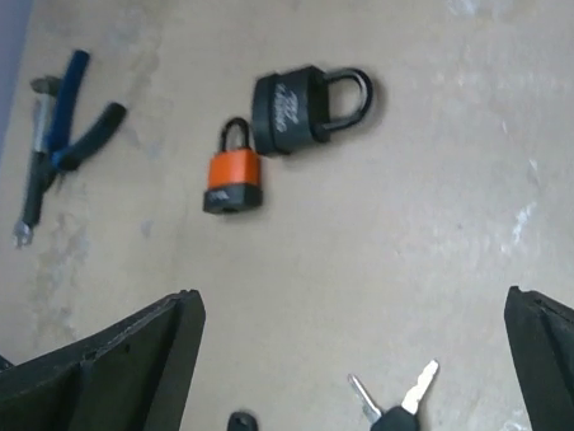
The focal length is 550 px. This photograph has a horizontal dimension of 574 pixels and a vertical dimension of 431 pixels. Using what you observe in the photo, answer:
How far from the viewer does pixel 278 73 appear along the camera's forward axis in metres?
0.376

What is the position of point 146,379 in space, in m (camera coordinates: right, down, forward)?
(-0.027, 0.031, 0.112)

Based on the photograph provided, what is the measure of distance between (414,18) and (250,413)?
28.8 centimetres

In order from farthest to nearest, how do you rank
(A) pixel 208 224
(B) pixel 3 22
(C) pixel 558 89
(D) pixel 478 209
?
(B) pixel 3 22 → (A) pixel 208 224 → (D) pixel 478 209 → (C) pixel 558 89

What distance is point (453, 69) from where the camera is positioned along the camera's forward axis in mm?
310

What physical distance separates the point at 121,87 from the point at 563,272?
1.476 feet

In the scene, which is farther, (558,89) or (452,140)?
(452,140)

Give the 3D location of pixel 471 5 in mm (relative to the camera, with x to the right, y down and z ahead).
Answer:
(108, -123, 306)

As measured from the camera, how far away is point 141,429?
0.111m

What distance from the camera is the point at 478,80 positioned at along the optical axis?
29.9 cm

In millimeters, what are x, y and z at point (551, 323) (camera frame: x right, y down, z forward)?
(54, 22, 107)

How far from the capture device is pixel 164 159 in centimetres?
49.7

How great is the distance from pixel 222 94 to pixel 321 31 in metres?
0.106

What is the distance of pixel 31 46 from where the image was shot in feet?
2.358

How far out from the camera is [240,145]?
1.406 feet

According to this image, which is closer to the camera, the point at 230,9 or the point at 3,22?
the point at 230,9

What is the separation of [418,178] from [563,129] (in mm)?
87

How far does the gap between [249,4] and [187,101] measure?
9.9 centimetres

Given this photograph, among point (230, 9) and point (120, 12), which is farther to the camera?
point (120, 12)

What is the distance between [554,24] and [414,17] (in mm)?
90

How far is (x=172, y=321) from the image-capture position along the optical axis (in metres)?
0.126

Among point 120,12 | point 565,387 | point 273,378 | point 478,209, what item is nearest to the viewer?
point 565,387

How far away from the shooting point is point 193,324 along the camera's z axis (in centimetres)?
14.3
